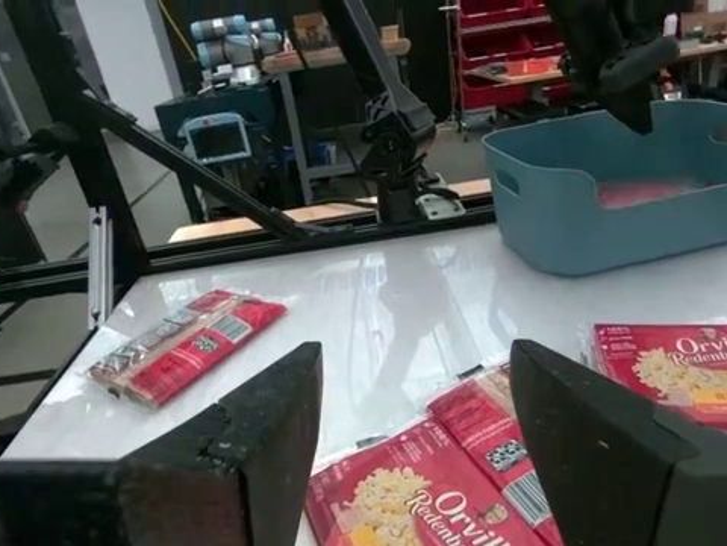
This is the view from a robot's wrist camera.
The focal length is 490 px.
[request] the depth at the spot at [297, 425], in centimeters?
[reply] Somewhere near 8.3 cm.
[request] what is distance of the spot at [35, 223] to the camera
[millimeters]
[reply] The camera is 3440 mm from the spot at [35, 223].
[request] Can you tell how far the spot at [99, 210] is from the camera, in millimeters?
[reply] Depth: 596 mm.
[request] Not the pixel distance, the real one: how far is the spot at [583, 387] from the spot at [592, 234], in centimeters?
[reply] It comes to 41.4 cm.
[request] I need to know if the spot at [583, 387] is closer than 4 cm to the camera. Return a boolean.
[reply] False
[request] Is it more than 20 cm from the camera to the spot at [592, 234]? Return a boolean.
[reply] True
